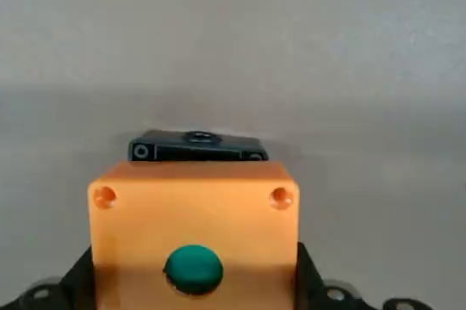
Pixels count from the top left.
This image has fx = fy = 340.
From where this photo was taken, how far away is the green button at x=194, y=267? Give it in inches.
4.9 inches.
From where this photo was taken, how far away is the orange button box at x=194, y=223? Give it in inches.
4.8 inches.
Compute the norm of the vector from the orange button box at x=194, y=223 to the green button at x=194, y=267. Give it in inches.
I get 0.7 inches.
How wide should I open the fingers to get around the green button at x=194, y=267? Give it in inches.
The green button at x=194, y=267: about 0.8 inches.
